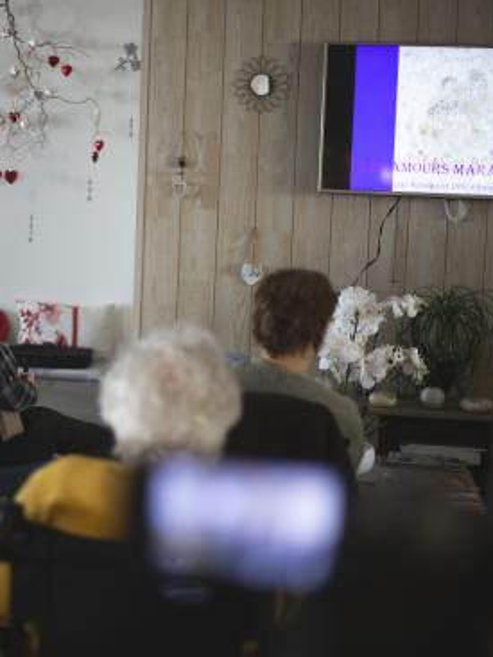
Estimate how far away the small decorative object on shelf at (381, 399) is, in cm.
461.7
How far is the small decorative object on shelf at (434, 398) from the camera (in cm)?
466.0
